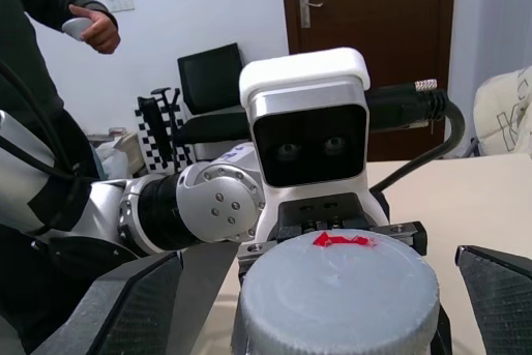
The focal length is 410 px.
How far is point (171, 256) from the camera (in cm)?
9.5
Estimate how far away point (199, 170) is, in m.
0.27
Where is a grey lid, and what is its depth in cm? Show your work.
Location: (345, 312)
Endpoints: (241, 304), (438, 304)
Apparent size = 438 - 241 = 197 px
Actual size: about 4.4 cm
Distance = focal length * actual size / apparent size = 410 * 4.4 / 197 = 9.2 cm
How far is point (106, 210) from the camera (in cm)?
30.2
